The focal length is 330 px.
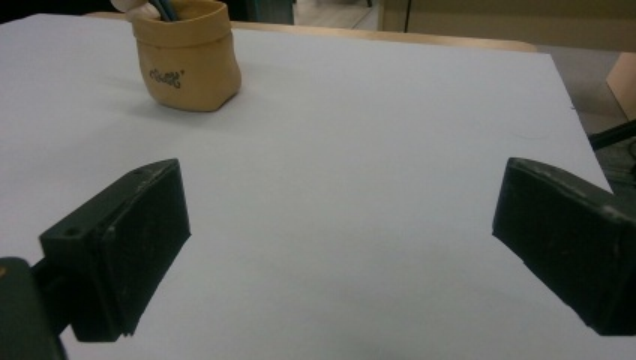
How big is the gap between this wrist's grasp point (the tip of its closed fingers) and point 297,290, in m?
0.066

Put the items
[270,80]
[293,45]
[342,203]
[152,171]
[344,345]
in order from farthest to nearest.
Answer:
[293,45], [270,80], [342,203], [344,345], [152,171]

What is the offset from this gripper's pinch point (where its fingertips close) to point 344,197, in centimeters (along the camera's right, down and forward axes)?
(0.8, 0.4, 8.9)

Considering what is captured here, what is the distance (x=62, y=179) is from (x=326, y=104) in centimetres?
20.9

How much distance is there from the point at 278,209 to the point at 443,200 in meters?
0.099

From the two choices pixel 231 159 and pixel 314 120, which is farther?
pixel 314 120

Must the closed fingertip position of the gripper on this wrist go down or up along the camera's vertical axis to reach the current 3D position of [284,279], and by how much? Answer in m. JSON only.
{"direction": "down", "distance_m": 0.043}

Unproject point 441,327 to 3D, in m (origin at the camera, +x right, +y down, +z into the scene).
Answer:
(0.053, 0.063, 0.138)

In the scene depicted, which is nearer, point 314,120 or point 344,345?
point 344,345

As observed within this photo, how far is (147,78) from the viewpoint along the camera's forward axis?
11.08 inches

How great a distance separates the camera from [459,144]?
0.236m

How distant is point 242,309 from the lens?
0.149m

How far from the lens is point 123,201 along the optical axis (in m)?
0.067

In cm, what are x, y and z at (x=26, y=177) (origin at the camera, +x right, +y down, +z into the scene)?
(-20.7, -0.1, 23.0)

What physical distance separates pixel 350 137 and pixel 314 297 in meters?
0.135

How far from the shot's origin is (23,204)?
209 millimetres

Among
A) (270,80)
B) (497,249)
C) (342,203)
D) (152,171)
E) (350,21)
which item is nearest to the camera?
(152,171)

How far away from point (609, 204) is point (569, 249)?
12mm

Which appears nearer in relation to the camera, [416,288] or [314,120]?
[416,288]

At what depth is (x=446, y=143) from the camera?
23.9cm

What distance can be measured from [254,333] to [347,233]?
0.229 ft

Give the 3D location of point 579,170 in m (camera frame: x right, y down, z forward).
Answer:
(0.170, -0.006, 0.210)

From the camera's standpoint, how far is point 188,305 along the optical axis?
152 millimetres

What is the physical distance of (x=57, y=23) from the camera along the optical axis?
0.531 meters

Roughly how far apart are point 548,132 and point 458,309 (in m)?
0.175

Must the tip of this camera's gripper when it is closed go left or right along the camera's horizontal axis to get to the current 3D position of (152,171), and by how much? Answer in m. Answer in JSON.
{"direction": "left", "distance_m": 0.050}

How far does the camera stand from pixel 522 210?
0.083 meters
